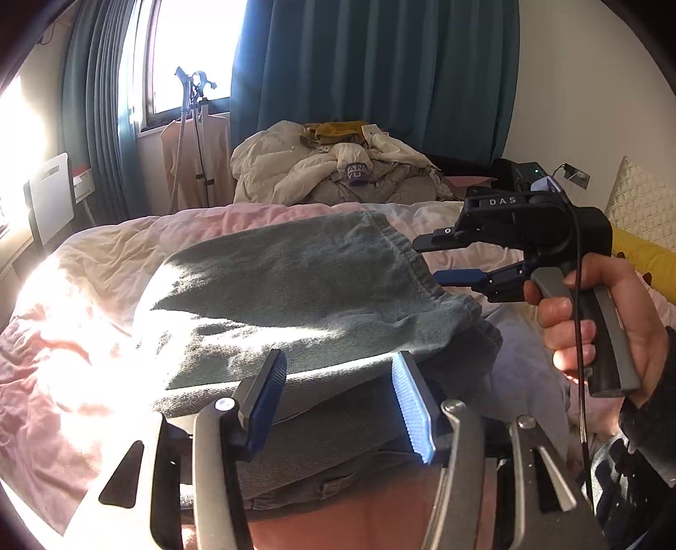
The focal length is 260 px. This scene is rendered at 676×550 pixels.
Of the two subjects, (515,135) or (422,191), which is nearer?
(422,191)

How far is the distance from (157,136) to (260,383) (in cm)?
165.4

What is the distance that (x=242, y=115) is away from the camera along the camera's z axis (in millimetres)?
1066

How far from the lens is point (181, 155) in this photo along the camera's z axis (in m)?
1.038

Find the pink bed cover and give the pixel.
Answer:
(85, 339)

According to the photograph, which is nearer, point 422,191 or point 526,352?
point 526,352

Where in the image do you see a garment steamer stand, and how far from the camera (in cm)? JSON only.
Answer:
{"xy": [200, 127], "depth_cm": 92.3}

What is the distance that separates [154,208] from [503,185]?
2.226 meters

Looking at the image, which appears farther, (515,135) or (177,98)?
(515,135)

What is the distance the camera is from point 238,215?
1.532 feet

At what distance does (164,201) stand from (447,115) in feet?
5.963

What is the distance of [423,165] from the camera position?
0.956 meters

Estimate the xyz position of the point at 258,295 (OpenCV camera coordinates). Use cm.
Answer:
(-6.6, 0.6, 21.0)

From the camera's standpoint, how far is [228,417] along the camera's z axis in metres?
0.069

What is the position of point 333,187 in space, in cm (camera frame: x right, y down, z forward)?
(-1.4, -37.5, 92.2)

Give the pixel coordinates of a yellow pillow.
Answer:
(647, 258)

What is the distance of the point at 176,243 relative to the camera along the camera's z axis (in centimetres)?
40.1

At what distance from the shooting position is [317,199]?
929 millimetres

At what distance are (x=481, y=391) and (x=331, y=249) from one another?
22.4 centimetres

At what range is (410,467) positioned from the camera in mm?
175
